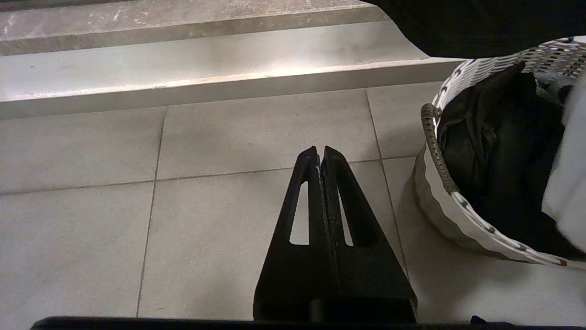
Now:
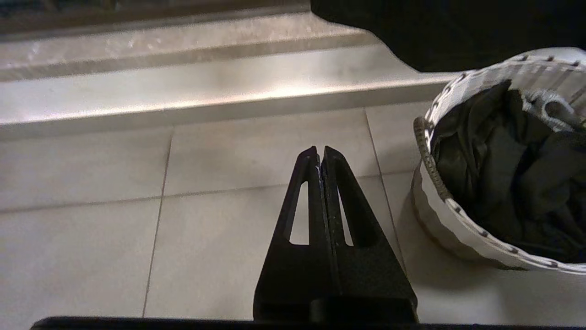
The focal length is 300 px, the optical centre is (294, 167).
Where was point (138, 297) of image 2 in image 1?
[134, 283]
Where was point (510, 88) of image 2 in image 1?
[523, 71]
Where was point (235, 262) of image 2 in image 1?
[231, 248]
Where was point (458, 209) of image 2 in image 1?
[465, 203]
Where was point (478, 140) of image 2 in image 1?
[487, 129]
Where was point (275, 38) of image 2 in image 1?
[272, 12]
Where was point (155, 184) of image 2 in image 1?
[148, 167]
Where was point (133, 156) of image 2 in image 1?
[124, 137]
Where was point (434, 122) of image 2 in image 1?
[441, 108]
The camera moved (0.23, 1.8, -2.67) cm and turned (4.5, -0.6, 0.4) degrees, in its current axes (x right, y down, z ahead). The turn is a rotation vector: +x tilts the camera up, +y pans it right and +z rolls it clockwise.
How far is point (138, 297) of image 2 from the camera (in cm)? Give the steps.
Match in image 1: (134, 283)
Lens distortion: small
Without the rotation = (134, 283) rotated by (-4.5, 0.6, -0.4) degrees = (133, 311)
Disparity in y = 311 - 297 = 14 px
Pixels from centre = 311 - 167 = 144 px
Depth = (focal length * move down - pixels from centre * move ahead) / disparity = (300 * 1.8 - 144 * (-2.67)) / 14 = (540 - (-384.48)) / 14 = 924.48 / 14 = 66.0 cm
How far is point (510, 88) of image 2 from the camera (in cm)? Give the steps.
Match in image 1: (523, 71)
Lens distortion: small
Without the rotation = (523, 71) rotated by (-4.5, 0.6, -0.4) degrees = (522, 94)
Disparity in x = 522 - 510 = 12 px
Pixels from centre = 522 - 294 = 228 px
Depth = (focal length * move right - pixels from centre * move ahead) / disparity = (300 * 0.23 - 228 * (-2.67)) / 12 = (69 - (-608.76)) / 12 = 677.76 / 12 = 56.5 cm
